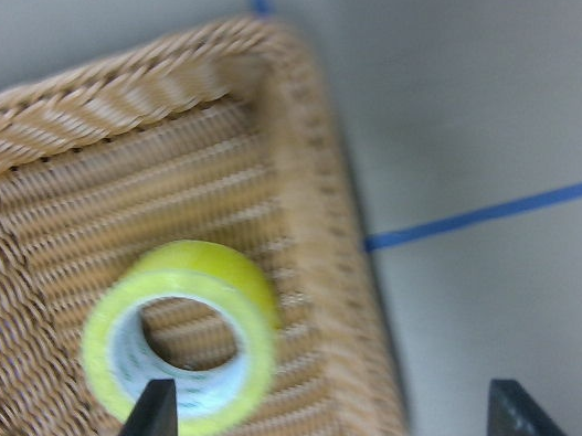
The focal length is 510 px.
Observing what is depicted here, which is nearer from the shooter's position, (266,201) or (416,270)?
(266,201)

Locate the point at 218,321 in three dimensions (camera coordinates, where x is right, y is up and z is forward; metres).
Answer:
(-0.049, -0.069, 0.343)

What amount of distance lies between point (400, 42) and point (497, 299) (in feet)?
0.597

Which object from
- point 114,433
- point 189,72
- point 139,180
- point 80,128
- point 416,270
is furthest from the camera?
point 114,433

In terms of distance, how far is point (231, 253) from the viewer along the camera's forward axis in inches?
12.62

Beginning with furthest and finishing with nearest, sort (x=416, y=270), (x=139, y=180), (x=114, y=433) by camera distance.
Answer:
(x=114, y=433)
(x=416, y=270)
(x=139, y=180)

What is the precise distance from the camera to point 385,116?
0.315 meters

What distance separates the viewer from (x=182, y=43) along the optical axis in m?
0.235

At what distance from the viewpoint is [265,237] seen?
326 millimetres

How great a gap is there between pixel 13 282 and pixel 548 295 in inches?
13.89

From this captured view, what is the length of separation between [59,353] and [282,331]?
154mm

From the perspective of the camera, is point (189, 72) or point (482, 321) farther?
point (482, 321)

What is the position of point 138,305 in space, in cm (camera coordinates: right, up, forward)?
(-8.7, -5.0, 29.4)

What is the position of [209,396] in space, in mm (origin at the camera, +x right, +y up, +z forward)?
(-51, -111, 320)

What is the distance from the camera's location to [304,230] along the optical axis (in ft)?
0.992

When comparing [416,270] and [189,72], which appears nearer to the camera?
[189,72]

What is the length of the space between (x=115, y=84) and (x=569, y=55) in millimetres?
259

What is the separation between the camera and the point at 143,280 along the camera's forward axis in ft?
0.947

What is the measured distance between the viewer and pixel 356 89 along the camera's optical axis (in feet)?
1.018

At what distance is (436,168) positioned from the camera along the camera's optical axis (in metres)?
0.323

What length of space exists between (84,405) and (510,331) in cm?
30.4

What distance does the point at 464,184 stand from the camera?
326 millimetres

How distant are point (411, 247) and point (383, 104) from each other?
0.096 metres
